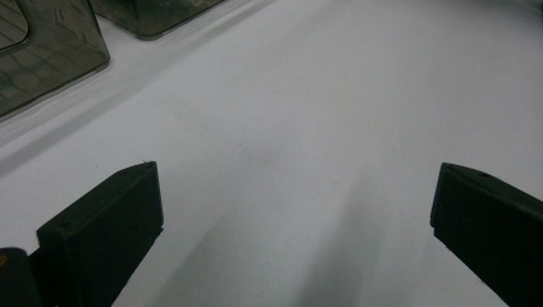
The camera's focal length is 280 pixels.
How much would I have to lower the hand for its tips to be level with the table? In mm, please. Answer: The drop is 26 mm.
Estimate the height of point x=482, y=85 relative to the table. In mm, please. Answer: It's 0 mm up.
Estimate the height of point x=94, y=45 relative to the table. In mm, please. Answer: Its height is 16 mm.
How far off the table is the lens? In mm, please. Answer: The camera is at 120 mm.
